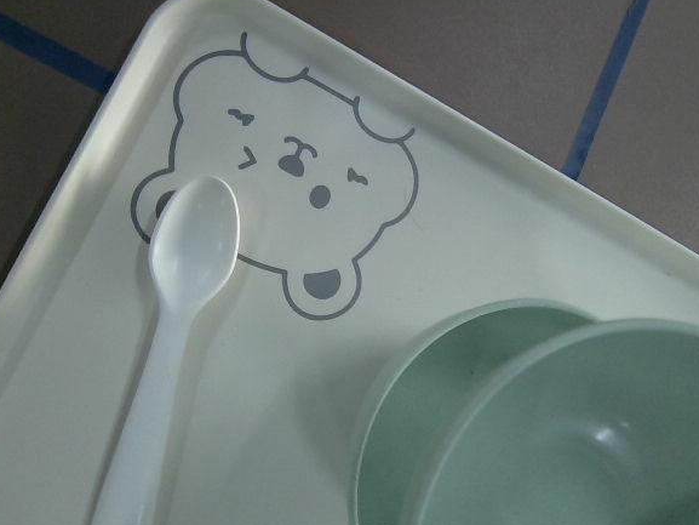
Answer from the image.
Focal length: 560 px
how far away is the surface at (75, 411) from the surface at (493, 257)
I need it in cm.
About 19.1 centimeters, straight-line.
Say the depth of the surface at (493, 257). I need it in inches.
Around 10.5 inches.
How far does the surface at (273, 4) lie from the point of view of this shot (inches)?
Around 9.6 inches.
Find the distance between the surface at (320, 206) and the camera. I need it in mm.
Maybe 246 millimeters.
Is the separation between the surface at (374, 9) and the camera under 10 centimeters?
No
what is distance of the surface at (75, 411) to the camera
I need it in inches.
8.7 inches.
